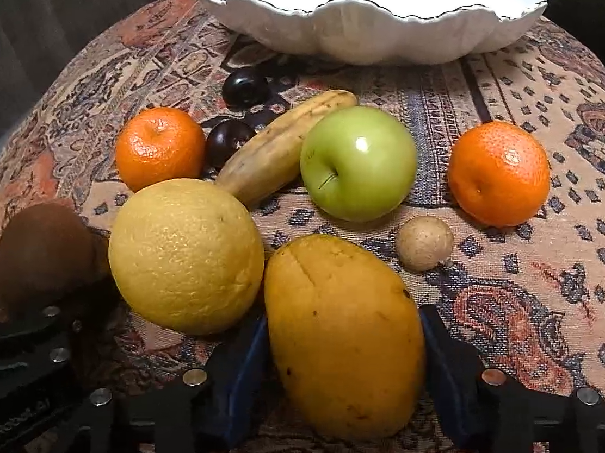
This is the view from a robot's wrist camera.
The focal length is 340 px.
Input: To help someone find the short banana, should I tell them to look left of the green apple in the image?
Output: Yes
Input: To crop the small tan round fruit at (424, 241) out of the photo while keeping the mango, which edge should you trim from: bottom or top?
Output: Top
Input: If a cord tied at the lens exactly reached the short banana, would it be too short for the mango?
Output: No
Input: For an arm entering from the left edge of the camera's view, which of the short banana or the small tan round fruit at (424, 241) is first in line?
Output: The short banana
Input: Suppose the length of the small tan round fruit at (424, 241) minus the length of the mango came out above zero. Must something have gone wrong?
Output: Yes
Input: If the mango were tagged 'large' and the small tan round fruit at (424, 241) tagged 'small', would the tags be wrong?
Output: No
